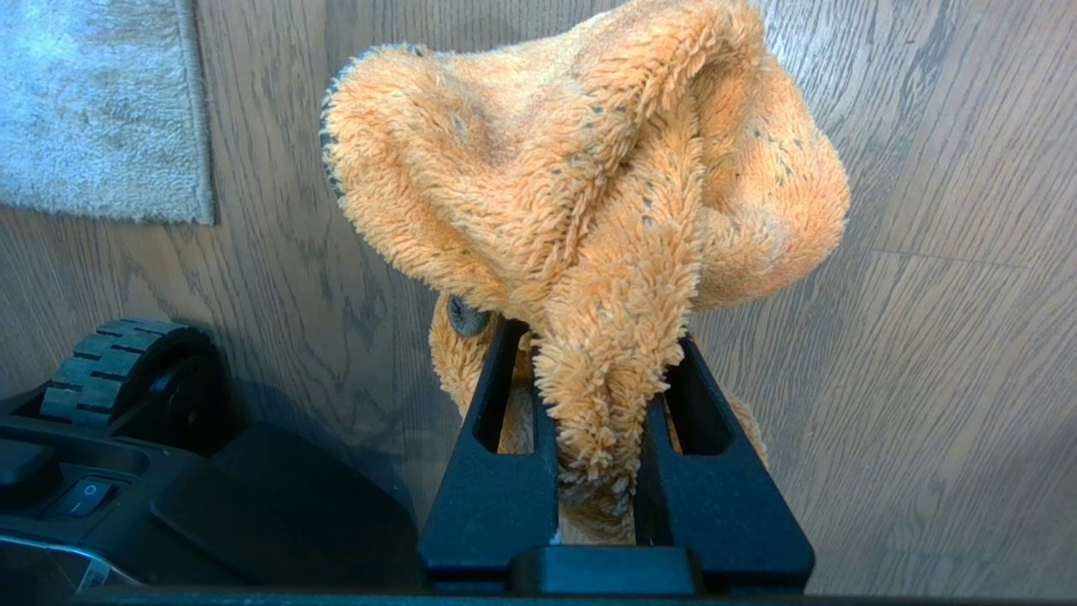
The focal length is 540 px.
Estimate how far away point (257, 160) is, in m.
0.430
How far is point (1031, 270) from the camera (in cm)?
43.2
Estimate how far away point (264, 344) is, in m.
0.501
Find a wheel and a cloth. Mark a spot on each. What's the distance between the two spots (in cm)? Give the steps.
Wheel: at (136, 348), depth: about 40.6 cm
Cloth: at (103, 108), depth: about 40.0 cm
Offset across the image: about 18.1 cm
Depth offset = 40.6 - 40.0 = 0.6 cm
Straight-line distance = sqrt(offset across the image^2 + depth offset^2) = sqrt(18.1^2 + 0.6^2) = 18.1 cm
